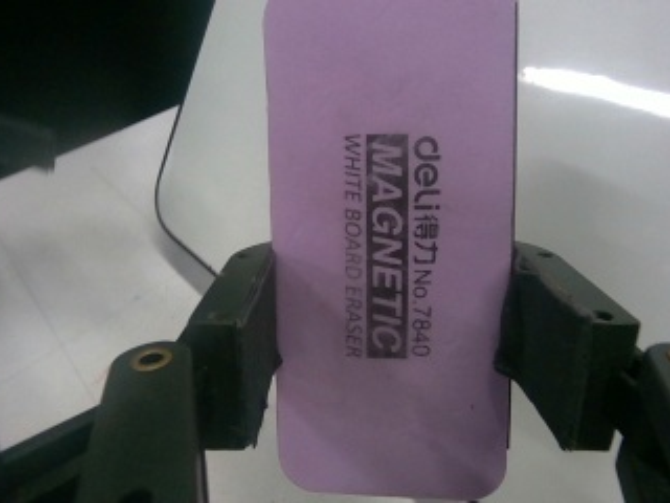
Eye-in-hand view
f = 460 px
Depth check: which is nearer the camera, point (151,89) or point (269,258)?

point (269,258)

Determine the distance from point (151,89) to point (384,210).

591 mm

The eraser @ (388,242) from point (40,248), distance?

349 mm

i need the depth for the eraser @ (388,242)

91 mm

Say which is nearer to the lens: point (40,248) or point (246,189).

point (246,189)

what is distance of point (246,376) to the camera

73 mm

How far away does point (218,430) sit from the point where this was shot?

74 mm

I want to know how far point (384,210) is from the camera.

91 mm

